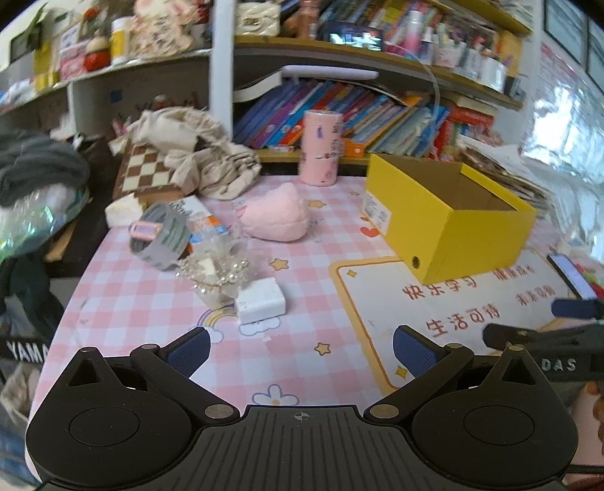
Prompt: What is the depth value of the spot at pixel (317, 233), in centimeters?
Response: 45.7cm

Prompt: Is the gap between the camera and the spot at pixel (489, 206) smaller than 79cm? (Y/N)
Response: Y

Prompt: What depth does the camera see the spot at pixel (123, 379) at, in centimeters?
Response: 7.8cm

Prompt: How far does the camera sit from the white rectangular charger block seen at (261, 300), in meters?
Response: 0.294m

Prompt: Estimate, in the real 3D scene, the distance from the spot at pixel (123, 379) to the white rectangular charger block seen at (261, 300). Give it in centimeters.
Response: 21.8cm

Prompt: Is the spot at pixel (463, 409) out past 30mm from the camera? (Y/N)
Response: Y

